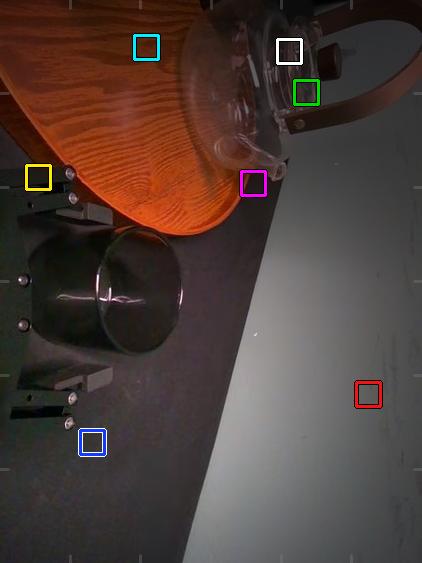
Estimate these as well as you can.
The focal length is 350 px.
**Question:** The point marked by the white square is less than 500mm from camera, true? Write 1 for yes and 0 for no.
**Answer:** 1

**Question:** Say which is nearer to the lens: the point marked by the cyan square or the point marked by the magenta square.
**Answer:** the point marked by the cyan square

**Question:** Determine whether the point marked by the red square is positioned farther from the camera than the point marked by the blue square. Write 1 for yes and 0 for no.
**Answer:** 1

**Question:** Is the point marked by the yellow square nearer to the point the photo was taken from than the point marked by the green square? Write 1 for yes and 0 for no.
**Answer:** 1

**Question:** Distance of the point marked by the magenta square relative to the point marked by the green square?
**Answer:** 161mm

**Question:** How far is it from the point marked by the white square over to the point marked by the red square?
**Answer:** 310mm

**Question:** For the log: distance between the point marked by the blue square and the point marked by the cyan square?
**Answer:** 293mm

